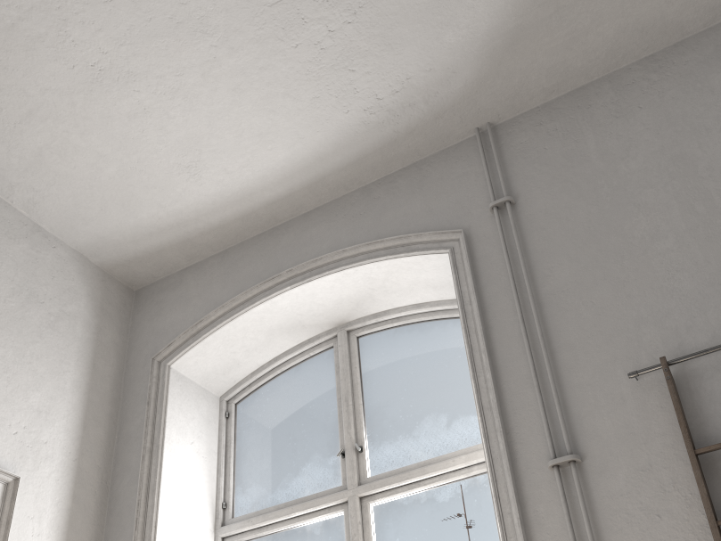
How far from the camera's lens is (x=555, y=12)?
3715 mm

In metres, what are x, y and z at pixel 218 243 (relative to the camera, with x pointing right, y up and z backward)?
(-0.86, 0.16, -4.83)

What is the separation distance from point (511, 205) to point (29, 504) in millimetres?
2757

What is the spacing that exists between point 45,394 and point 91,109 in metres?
1.50

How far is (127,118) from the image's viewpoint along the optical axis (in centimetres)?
402

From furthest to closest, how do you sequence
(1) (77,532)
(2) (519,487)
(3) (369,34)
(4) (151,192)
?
1. (4) (151,192)
2. (1) (77,532)
3. (3) (369,34)
4. (2) (519,487)

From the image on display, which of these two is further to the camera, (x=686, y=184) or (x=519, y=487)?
(x=686, y=184)

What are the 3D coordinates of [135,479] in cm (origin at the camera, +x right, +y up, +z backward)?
(-122, -113, -423)

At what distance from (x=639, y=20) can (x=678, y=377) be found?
5.81ft

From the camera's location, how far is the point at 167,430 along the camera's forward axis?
433 centimetres

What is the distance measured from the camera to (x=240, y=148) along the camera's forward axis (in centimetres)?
423

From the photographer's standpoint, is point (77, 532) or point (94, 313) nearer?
point (77, 532)

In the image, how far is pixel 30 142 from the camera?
409 centimetres

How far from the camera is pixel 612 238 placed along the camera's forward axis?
3.50 meters

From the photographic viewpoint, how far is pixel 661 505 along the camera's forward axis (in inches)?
111

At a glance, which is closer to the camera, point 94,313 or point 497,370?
point 497,370

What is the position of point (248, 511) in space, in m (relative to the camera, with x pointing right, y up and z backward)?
(-0.63, -1.35, -4.38)

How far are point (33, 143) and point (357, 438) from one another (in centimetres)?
230

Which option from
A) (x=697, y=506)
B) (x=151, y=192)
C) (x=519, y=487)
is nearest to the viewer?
(x=697, y=506)

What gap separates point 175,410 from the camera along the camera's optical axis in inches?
175

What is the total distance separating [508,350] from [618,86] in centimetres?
148

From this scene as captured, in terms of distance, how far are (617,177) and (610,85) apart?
23.3 inches

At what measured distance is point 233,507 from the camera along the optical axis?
4.44m
